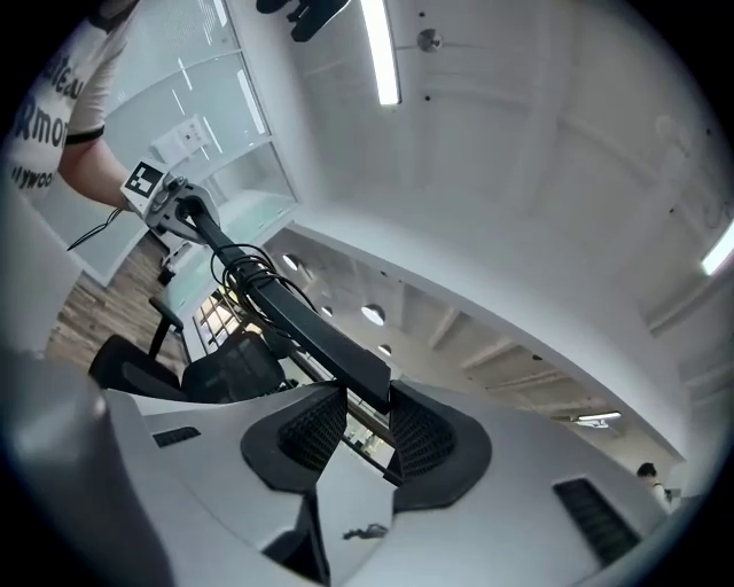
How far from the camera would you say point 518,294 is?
1.204 metres

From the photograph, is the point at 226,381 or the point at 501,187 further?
the point at 501,187

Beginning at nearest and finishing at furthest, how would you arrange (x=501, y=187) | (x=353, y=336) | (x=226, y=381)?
(x=226, y=381) → (x=501, y=187) → (x=353, y=336)

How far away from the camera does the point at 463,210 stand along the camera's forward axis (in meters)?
1.860

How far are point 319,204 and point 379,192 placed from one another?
0.893 meters

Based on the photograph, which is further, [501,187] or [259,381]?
[501,187]

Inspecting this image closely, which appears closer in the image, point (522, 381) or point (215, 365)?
point (215, 365)

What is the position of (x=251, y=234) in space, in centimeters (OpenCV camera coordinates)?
(-143.2, -75.7, 180.0)

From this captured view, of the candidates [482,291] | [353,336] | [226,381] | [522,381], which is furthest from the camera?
[353,336]

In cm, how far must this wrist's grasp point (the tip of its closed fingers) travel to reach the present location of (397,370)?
652.8

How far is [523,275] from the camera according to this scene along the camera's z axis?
1296mm

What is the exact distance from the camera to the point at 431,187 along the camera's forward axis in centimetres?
210.4

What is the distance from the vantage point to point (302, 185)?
6.604 feet

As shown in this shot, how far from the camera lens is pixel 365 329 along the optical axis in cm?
686.0

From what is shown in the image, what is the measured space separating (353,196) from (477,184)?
1688 millimetres

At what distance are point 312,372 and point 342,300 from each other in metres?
5.912

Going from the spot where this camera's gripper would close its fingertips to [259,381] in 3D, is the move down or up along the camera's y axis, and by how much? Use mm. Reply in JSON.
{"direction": "down", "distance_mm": 340}

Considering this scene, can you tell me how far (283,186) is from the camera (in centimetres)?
194.7

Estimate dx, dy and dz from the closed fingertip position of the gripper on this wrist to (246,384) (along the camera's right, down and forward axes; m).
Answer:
(-0.566, 0.356, 0.545)

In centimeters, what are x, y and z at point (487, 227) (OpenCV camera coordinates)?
(134.8, -78.8, 166.9)

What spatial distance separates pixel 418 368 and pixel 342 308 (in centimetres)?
380.8

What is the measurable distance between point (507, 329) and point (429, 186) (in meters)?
2.058

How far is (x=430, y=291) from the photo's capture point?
4.759 ft

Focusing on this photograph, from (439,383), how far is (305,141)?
7293mm

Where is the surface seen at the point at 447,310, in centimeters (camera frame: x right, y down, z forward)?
(192.5, 33.3, 403.2)

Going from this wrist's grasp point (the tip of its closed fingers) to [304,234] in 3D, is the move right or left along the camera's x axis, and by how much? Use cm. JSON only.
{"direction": "left", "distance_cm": 87.2}

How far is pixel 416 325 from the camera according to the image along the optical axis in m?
5.537
